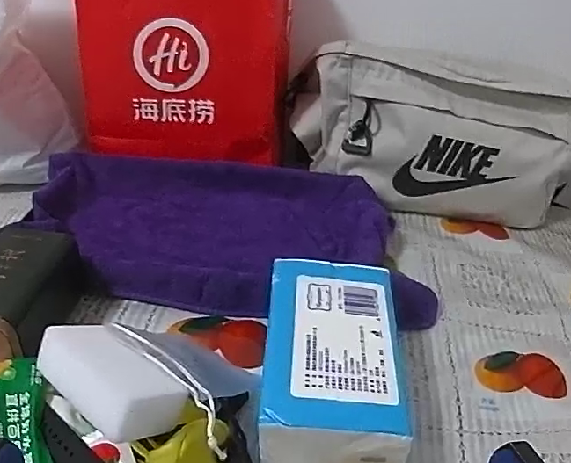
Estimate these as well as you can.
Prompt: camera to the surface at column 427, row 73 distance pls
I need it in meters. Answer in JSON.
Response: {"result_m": 0.563}

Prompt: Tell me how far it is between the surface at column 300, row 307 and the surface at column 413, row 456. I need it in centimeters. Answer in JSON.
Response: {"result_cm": 12.7}

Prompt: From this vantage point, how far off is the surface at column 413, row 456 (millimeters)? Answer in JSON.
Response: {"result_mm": 331}

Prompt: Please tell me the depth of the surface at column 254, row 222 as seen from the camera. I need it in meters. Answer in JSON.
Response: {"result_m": 0.563}

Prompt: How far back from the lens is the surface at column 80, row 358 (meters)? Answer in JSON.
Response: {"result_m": 0.281}

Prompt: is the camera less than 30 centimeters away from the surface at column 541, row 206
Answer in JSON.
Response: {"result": false}

